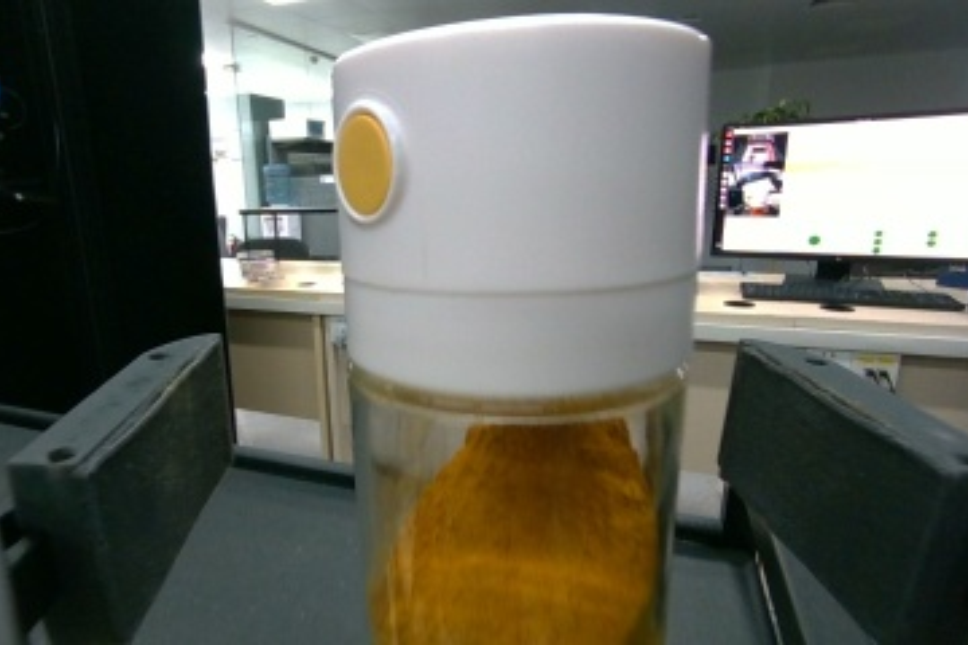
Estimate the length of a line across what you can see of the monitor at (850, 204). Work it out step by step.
Physical size ≈ 33.7 cm
Edge pixels: (846, 120), (854, 259)
Apparent size = sqrt((854 - 846)^2 + (259 - 120)^2) = 139 px
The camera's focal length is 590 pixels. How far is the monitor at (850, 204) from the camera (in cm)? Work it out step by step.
Distance from the camera = focal length * physical size / apparent size = 590 * 33.7 / 139 = 143.0 cm
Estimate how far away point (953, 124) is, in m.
1.28
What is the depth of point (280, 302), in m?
1.64
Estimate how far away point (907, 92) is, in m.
4.30
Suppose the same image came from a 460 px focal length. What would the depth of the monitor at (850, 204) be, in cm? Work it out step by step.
Distance from the camera = focal length * physical size / apparent size = 460 * 33.7 / 139 = 111.5 cm
